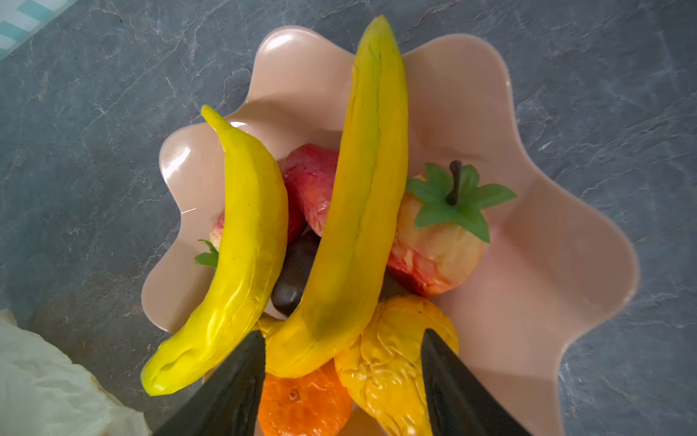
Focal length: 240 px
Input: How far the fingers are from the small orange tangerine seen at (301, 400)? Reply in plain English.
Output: Distance from the fingertips to the small orange tangerine seen at (301, 400): 6.9 centimetres.
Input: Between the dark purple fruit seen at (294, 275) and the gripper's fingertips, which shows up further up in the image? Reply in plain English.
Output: In the image, the dark purple fruit seen at (294, 275) appears further up.
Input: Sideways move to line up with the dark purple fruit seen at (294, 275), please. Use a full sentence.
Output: The lateral move that lines the hand up with the dark purple fruit seen at (294, 275) is 3.0 centimetres left.
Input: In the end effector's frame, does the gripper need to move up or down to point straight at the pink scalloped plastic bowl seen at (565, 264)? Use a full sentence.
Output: In the tool frame, pointing straight at the pink scalloped plastic bowl seen at (565, 264) requires the gripper to move up.
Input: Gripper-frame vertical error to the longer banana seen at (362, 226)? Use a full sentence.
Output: The up/down move of the end effector in its own frame that lines it up with the longer banana seen at (362, 226) is 3.7 centimetres up.
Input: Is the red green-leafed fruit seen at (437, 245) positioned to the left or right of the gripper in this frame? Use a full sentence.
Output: To bring the tool in line with the red green-leafed fruit seen at (437, 245), nudge it right.
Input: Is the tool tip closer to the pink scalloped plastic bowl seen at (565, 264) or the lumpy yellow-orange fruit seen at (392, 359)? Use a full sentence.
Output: Of the two candidates, the pink scalloped plastic bowl seen at (565, 264) and the lumpy yellow-orange fruit seen at (392, 359), the one nearest the TCP is the lumpy yellow-orange fruit.
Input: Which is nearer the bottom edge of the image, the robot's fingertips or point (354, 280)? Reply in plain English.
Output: The robot's fingertips are nearer the bottom of the image than point (354, 280).
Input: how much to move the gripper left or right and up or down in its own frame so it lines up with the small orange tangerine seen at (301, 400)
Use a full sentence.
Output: The sideways and vertical offset from the gripper's axis to the small orange tangerine seen at (301, 400) is 2.4 centimetres left and 6.3 centimetres down.
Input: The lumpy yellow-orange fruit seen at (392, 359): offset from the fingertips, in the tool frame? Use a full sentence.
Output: Using the gripper's own axes, the move from the fingertips to the lumpy yellow-orange fruit seen at (392, 359) is 2.3 centimetres right, 2.0 centimetres down and 1.1 centimetres forward.
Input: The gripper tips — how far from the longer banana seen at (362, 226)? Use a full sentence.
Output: The longer banana seen at (362, 226) sits 4.6 centimetres from the gripper's fingertips.
